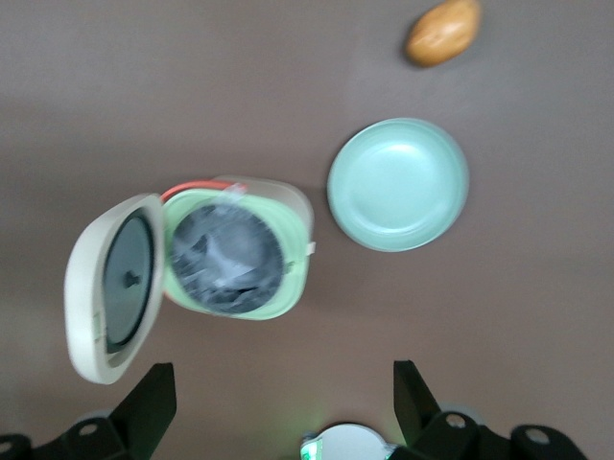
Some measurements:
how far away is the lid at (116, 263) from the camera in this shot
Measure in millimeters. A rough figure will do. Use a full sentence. The photo places the lid at (116, 263) at a depth of 349 mm.
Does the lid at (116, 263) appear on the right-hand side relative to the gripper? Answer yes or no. No.
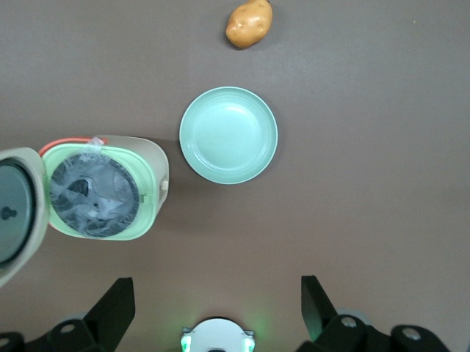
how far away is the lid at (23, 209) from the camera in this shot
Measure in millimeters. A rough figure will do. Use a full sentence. The photo places the lid at (23, 209) at a depth of 408 mm.
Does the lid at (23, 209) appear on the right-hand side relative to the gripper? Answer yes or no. No.
